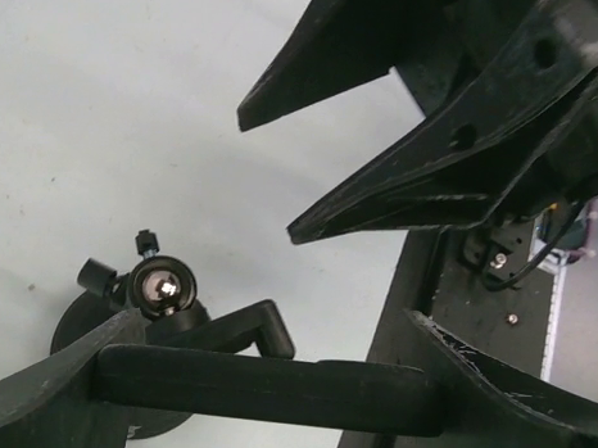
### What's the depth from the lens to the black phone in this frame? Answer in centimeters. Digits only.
10.2

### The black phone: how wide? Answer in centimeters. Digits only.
1.3

